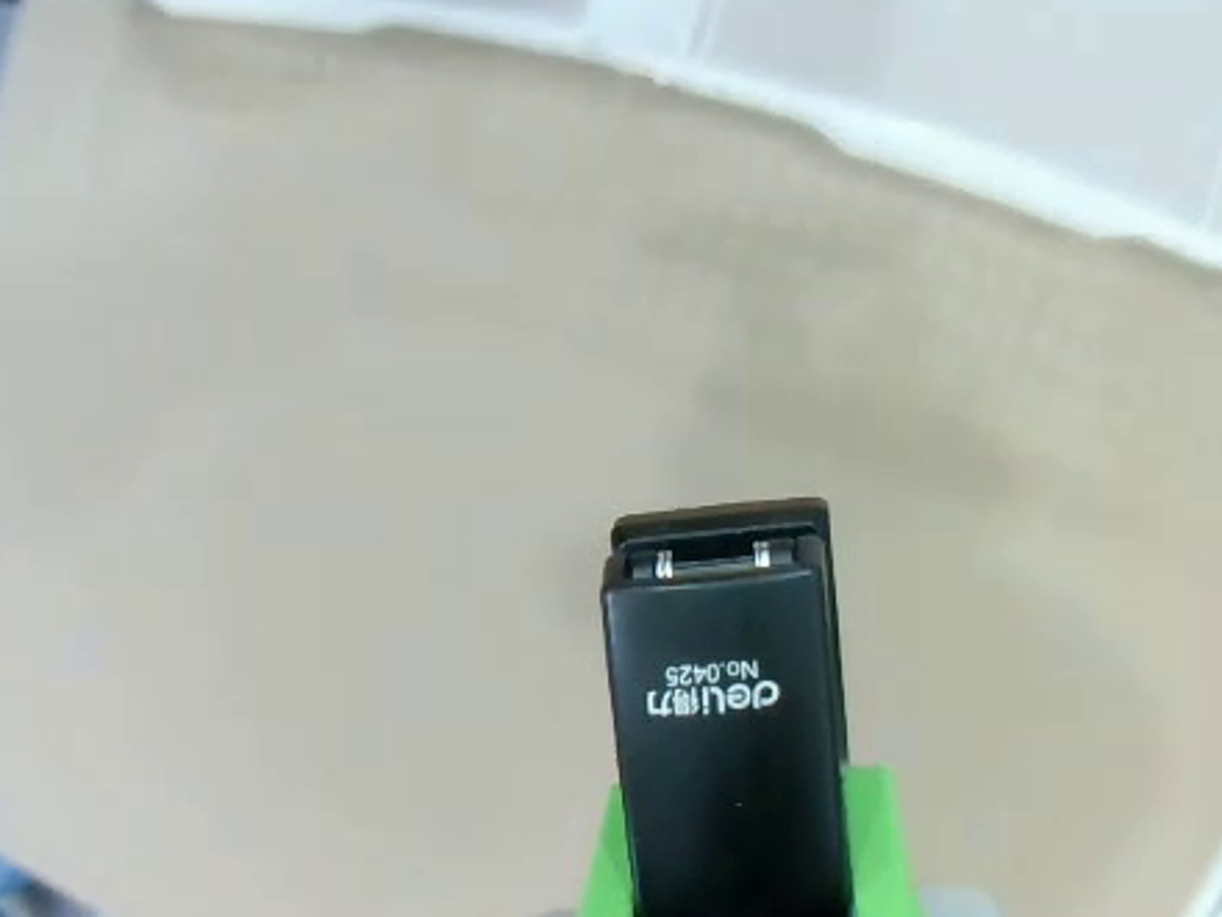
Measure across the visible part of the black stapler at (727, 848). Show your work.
Physical size ~ 2.7 cm
Edges: (628, 857), (849, 838)
Apparent size = sqrt((849 - 628)**2 + (857 - 838)**2) = 222 px
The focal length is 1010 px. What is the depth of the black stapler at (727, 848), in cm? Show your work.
Depth = focal length * physical size / apparent size = 1010 * 2.7 / 222 = 12.3 cm
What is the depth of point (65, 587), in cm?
40.6
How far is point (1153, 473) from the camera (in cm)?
32.2
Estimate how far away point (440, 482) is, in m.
0.364
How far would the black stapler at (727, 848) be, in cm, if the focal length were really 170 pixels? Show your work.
Depth = focal length * physical size / apparent size = 170 * 2.7 / 222 = 2.1 cm
